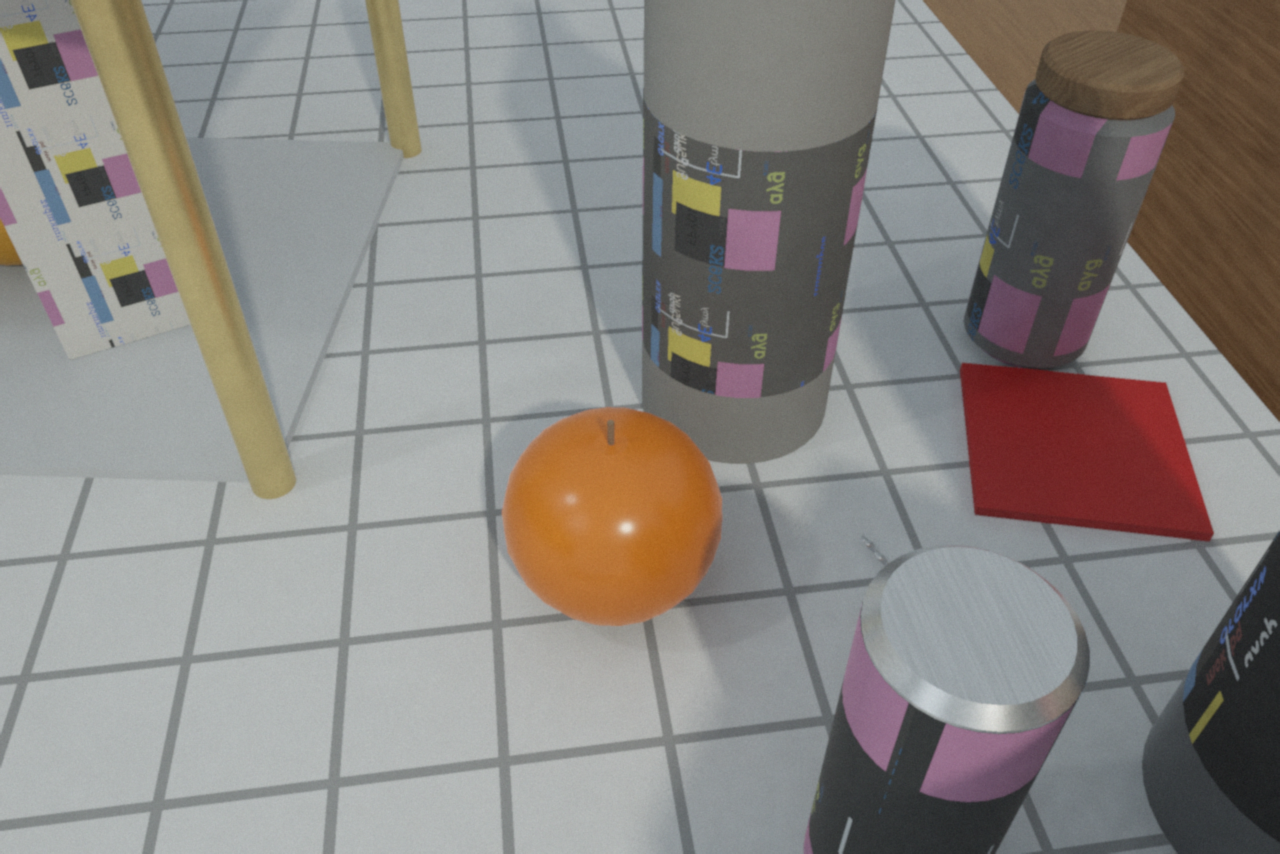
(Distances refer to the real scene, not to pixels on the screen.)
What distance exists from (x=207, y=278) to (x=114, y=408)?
0.490ft

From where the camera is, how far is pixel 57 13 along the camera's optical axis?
41.9 cm

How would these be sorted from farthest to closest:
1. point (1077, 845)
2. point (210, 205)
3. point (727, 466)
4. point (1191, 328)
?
point (210, 205), point (1191, 328), point (727, 466), point (1077, 845)

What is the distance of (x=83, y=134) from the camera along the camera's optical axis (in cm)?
45.1

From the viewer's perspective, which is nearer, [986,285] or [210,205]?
[986,285]

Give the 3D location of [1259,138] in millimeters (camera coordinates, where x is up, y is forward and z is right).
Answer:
(258, 938, 554)

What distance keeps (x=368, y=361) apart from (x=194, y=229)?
0.164 m

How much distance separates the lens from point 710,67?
1.144 ft

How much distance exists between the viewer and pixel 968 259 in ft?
1.925

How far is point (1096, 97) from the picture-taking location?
1.376 ft

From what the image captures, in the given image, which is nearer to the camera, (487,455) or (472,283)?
(487,455)

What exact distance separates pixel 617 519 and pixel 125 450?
248 millimetres

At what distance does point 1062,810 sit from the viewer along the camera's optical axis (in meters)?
0.353

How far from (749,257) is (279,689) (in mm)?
237

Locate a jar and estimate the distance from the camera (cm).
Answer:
[1070, 194], 44.6 cm

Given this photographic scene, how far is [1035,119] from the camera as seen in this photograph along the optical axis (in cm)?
44.2

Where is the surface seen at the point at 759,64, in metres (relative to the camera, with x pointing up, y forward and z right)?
(0.118, 0.342, 0.039)

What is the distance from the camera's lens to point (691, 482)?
0.372 m
